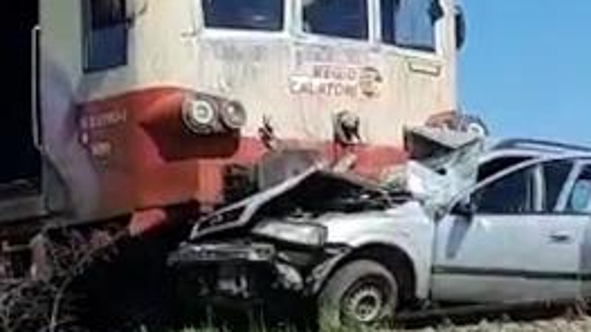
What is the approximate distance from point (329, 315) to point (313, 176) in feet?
3.82

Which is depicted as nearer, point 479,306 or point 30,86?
point 479,306

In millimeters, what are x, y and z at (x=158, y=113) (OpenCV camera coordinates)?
(-884, -340, 13451)

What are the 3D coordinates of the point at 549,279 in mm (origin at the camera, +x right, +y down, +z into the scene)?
(1660, 741, 13479)

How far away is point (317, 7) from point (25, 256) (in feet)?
8.67

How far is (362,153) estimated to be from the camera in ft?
46.6

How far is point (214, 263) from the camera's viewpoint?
12.5m

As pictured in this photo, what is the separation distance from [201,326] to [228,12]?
2214 mm

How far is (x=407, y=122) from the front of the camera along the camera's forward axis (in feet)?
48.1

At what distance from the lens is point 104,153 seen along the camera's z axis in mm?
13772

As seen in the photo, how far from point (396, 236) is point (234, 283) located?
1059 millimetres

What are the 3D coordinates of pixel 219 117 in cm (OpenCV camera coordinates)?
(-49, -31, 1346)

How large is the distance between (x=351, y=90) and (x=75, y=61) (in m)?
1.89

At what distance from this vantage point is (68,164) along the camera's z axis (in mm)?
14119

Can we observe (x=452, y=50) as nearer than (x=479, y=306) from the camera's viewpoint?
No

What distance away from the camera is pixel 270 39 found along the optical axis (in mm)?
13888

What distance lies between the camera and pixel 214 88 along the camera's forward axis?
13.7 metres

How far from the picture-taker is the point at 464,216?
1320 centimetres

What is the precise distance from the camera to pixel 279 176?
528 inches

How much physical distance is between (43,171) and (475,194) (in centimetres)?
309

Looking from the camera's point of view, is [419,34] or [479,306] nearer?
[479,306]
